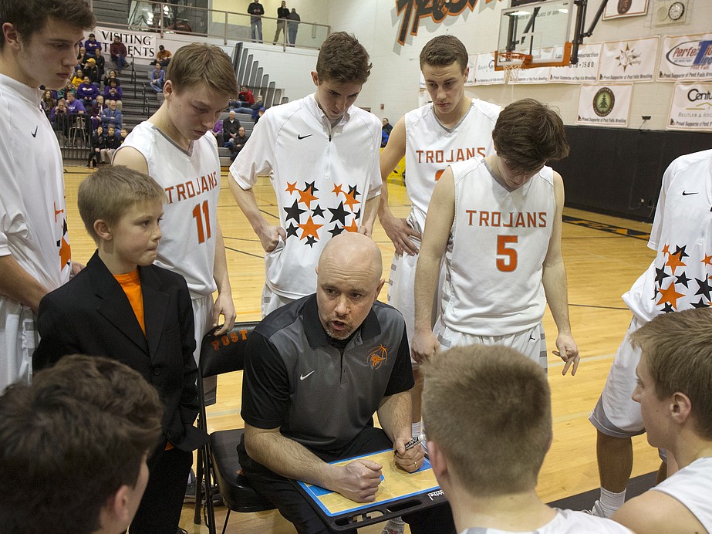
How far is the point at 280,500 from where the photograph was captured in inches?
88.8

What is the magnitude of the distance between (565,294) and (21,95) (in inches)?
93.8

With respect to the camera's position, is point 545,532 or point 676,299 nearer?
point 545,532

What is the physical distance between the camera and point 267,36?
2299 cm

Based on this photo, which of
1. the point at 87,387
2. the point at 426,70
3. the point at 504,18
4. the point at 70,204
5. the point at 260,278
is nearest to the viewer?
the point at 87,387

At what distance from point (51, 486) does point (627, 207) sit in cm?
1375

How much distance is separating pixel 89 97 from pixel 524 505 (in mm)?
18449

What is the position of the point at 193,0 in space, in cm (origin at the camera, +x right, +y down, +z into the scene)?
(-696, -1140, 2772)

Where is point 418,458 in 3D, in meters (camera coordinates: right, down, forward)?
(0.21, 0.65, 2.14)

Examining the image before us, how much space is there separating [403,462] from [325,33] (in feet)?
77.2

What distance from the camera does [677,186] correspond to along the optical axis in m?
2.95

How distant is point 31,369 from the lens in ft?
7.50

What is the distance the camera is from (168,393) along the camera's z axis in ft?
7.57

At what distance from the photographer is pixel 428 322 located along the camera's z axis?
2.92m

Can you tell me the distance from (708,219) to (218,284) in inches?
89.3

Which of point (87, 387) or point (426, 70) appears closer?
point (87, 387)

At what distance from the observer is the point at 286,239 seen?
3398mm

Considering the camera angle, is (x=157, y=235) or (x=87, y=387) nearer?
(x=87, y=387)

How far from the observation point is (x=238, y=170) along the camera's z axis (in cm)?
351

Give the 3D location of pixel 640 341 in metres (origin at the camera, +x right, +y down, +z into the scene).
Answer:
(0.81, 0.21, 1.79)

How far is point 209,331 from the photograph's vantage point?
118 inches

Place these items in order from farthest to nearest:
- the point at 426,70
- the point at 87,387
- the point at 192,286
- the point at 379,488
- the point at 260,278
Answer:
the point at 260,278 → the point at 426,70 → the point at 192,286 → the point at 379,488 → the point at 87,387

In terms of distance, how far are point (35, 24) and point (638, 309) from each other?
2.71 metres
